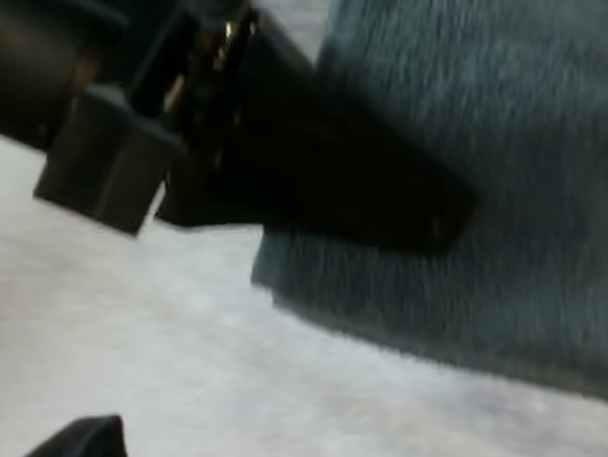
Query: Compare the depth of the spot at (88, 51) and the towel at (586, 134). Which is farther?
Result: towel at (586, 134)
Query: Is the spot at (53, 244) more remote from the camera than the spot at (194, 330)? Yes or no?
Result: Yes
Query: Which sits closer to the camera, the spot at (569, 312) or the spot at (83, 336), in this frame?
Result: spot at (569, 312)
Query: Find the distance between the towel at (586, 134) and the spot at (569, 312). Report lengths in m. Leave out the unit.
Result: 0.058
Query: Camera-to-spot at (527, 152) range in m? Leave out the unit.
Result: 0.316
